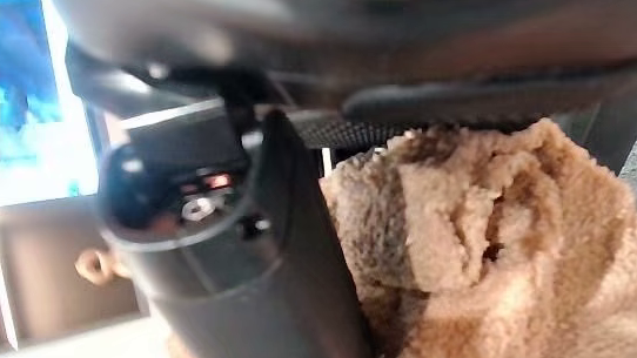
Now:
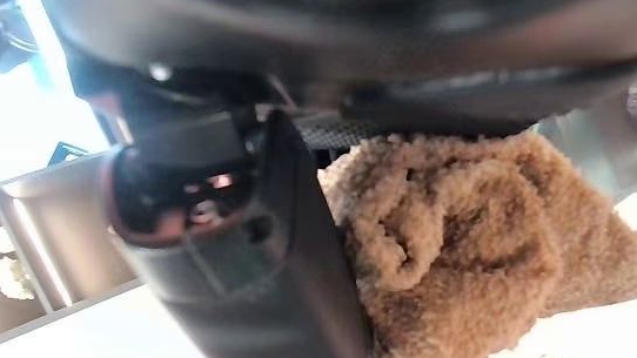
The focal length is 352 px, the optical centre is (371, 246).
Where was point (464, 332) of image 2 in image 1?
moved
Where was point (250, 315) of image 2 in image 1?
on the gripper
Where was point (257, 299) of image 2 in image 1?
on the gripper
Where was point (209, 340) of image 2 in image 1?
on the gripper
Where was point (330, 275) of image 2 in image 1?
on the gripper
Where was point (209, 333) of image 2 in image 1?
on the gripper
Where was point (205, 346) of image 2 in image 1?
on the gripper
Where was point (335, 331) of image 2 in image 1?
on the gripper
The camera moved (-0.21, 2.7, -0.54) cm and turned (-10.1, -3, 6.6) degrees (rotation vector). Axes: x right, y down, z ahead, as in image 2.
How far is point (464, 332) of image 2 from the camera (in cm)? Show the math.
Match in image 1: it moved, so can't triangulate
Depth by eye: about 8.6 cm
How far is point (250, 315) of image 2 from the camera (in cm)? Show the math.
Match in image 1: it moves with the camera, so can't triangulate
Depth by eye: about 6.5 cm
